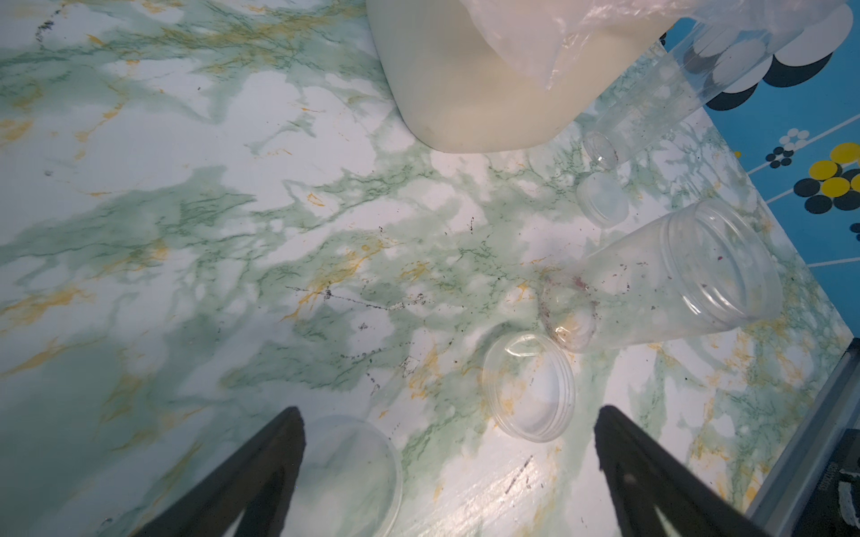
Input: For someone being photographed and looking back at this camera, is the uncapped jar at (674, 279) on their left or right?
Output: left
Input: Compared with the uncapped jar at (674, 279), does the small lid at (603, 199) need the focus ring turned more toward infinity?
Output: yes
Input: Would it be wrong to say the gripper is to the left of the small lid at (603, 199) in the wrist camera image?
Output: no
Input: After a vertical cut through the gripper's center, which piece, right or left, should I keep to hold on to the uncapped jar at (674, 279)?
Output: right
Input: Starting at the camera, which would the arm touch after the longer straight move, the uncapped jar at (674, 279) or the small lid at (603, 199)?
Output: the small lid
